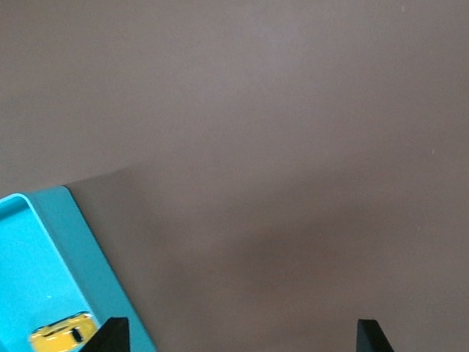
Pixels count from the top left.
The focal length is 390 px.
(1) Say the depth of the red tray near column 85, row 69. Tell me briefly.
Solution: I can't find the red tray in this picture.
(2) Give the horizontal offset in the image from the fingertips to the bin near column 97, row 266. Tell me briefly.
Solution: My estimate is 233 millimetres to the left.
